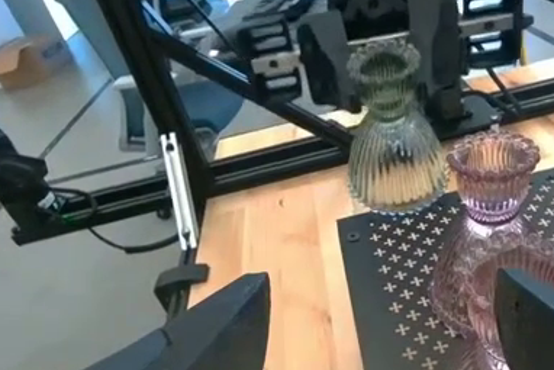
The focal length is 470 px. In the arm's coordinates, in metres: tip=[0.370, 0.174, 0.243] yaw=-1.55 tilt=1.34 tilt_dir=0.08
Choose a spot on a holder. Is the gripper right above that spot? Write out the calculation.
Holder: at (393, 132)
Going straight down, the gripper lands: below the picture
Gap right in the picture: about 0.008 m
Gap up in the picture: about 0.160 m
Picture right, in the arm's axes = (cos(yaw), sin(yaw)) = (cos(-1.55), sin(-1.55)) = (0.021, -1.000)
Picture up, in the arm's axes = (-sin(yaw), cos(yaw)) = (1.000, 0.021)
Move = gap right * picture right + gap up * picture up = 0.008 * (0.021, -1.000) + 0.160 * (1.000, 0.021) = (0.160, -0.005) m
Target = tip + move = (0.370, 0.174) + (0.160, -0.005) = (0.530, 0.169) m
Length of the move = sqrt(0.160^2 + (-0.005)^2) = 0.160 m
Lined up (within 0.02 m)? 0.160 >= 0.02, so no
